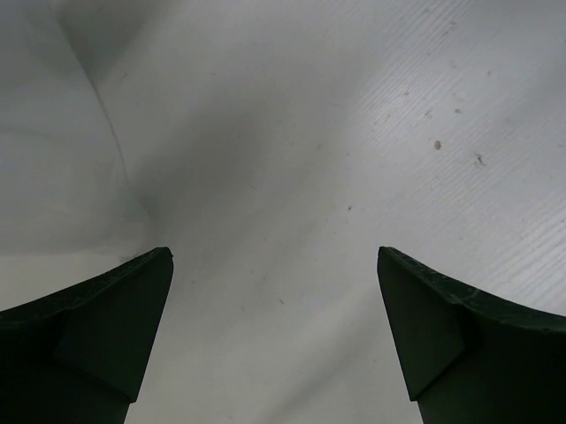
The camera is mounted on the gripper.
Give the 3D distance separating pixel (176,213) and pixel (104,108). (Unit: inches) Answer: 4.5 inches
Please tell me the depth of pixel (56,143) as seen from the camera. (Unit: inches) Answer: 9.2 inches
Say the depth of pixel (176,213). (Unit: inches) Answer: 10.9 inches
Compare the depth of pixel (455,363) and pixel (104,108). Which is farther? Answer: pixel (104,108)
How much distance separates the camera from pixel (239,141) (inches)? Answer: 10.3 inches
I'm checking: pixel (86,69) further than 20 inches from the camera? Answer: no
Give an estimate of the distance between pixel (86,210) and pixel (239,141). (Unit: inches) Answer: 4.7 inches
